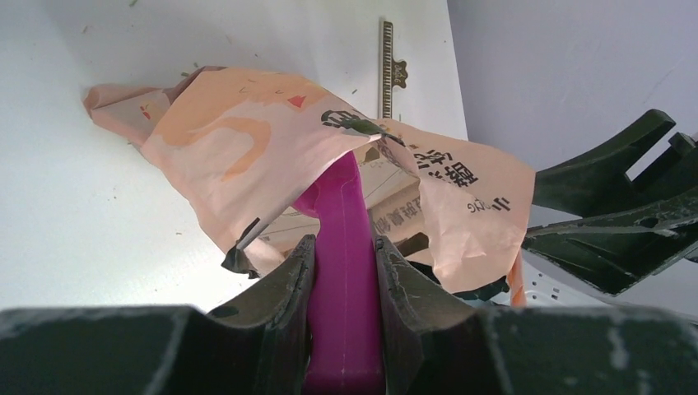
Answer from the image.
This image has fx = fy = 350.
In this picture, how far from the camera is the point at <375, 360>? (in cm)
9.2 cm
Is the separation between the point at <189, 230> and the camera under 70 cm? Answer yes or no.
yes
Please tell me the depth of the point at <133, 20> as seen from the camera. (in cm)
29.1 cm
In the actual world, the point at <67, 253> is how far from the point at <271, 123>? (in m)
0.205 m
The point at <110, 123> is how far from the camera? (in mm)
280 mm
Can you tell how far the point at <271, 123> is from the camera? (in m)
0.190 m
